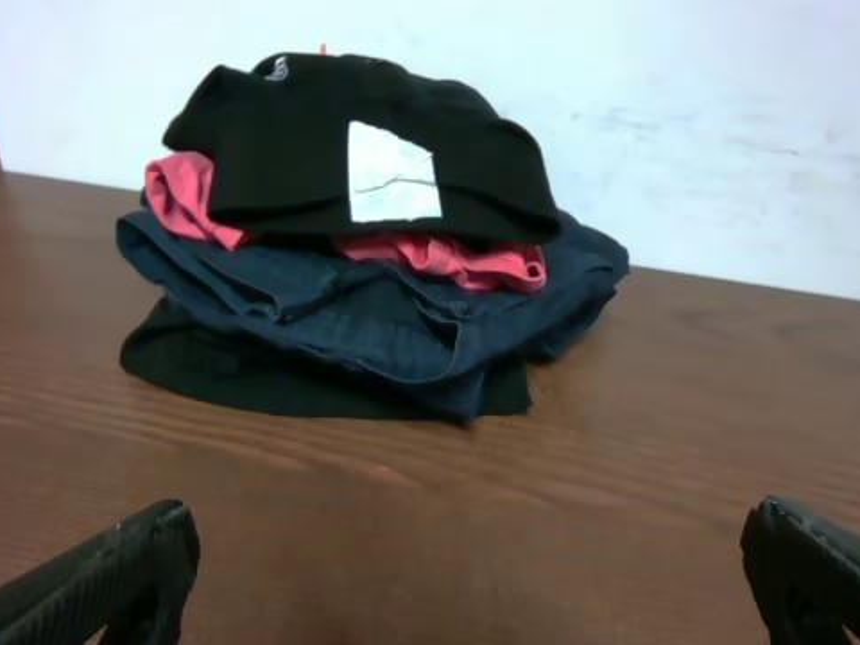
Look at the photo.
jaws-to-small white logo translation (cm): left by 12.3 / up by 5.4 / forward by 32.8
